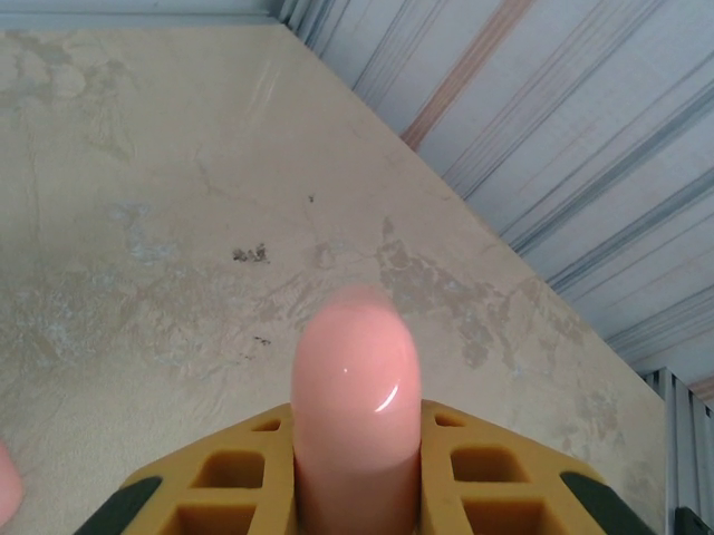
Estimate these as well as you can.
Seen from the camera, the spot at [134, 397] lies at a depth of 24.3 cm.
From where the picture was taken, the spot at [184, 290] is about 29.7 cm away.
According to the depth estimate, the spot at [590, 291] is 59.8 cm from the camera.
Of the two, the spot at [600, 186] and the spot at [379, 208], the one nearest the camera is the spot at [379, 208].
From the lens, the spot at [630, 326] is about 58.9 cm away.
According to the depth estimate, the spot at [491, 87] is 55.9 cm from the camera.
